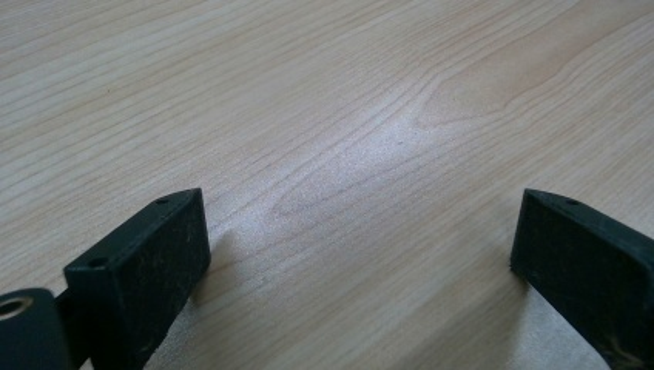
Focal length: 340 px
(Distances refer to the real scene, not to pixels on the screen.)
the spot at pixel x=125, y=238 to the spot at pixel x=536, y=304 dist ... 10.6 cm
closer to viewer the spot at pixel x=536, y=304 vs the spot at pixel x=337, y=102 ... The spot at pixel x=536, y=304
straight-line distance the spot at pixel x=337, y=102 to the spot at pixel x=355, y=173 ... 3.1 cm
